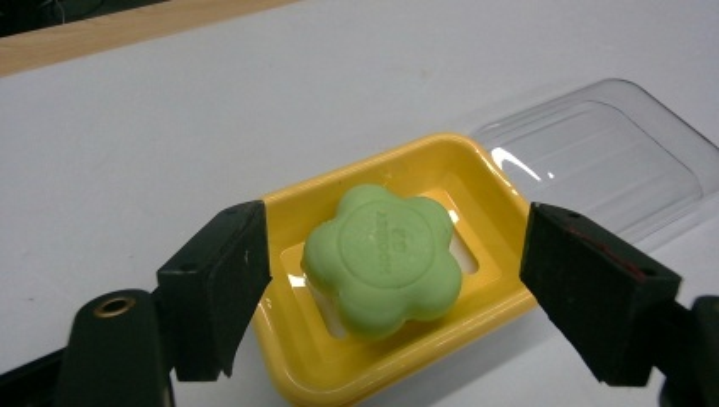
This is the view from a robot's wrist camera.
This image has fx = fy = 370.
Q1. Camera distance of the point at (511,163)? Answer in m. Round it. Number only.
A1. 0.33

